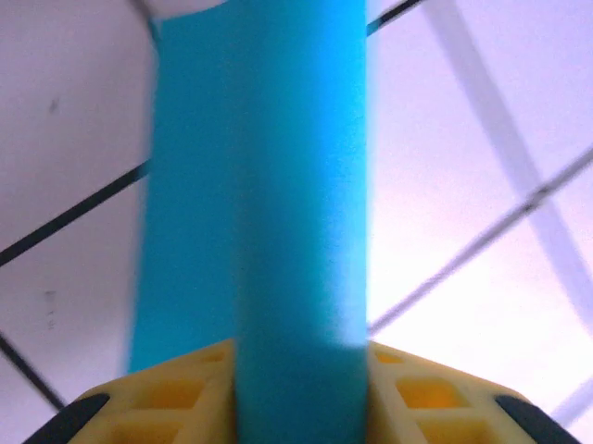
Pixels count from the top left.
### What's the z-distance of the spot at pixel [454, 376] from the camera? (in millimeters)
71 mm.

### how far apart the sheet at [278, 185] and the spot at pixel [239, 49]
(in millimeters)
23 mm.

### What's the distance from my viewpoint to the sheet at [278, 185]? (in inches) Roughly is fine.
2 in.

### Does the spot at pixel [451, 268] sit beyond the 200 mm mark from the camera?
No.

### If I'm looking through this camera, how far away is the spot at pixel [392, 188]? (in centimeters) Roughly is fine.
15 cm.

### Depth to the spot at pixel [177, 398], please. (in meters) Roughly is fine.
0.07 m.

